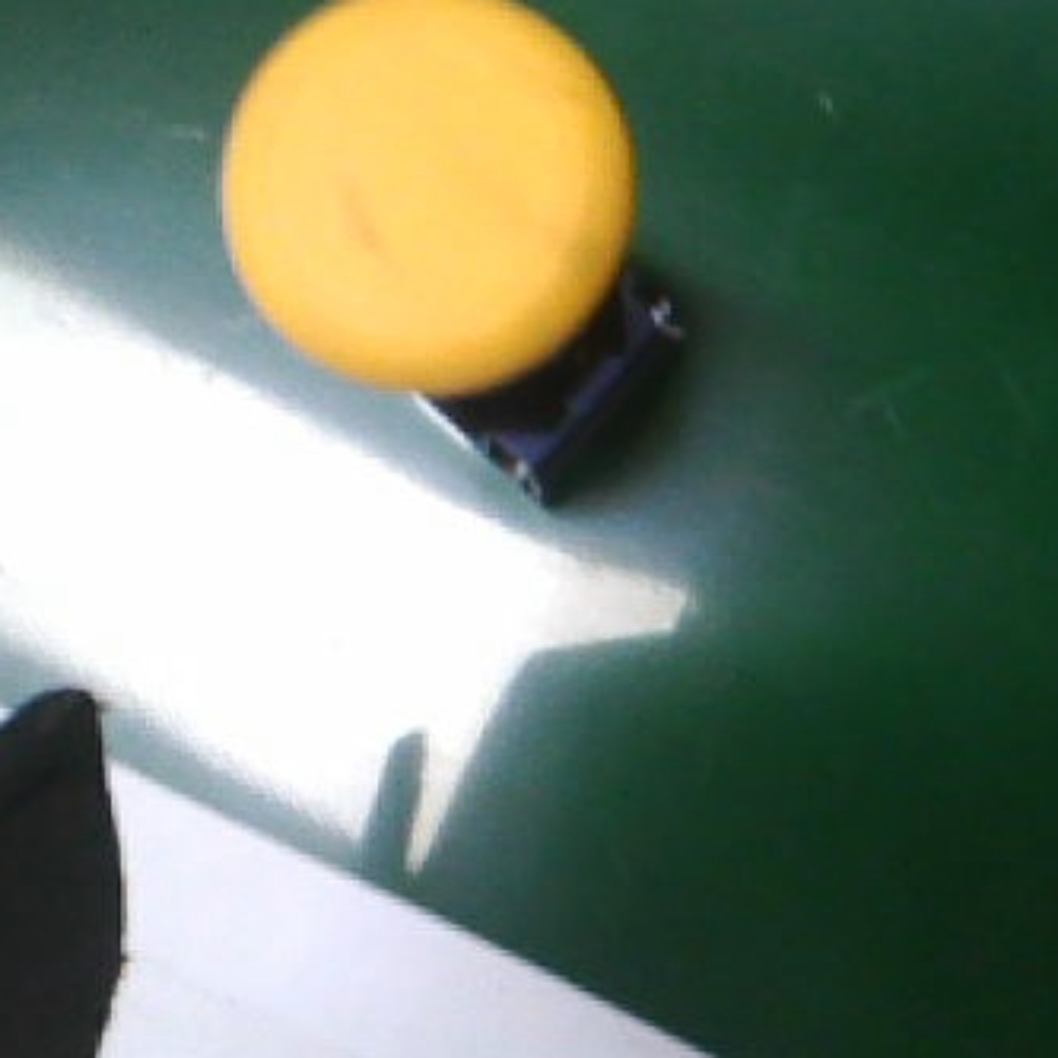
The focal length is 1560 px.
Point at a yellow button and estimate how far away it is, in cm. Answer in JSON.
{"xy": [430, 192], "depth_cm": 12.8}
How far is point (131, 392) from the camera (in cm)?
21.4
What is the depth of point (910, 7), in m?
0.22
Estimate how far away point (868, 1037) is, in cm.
19.5
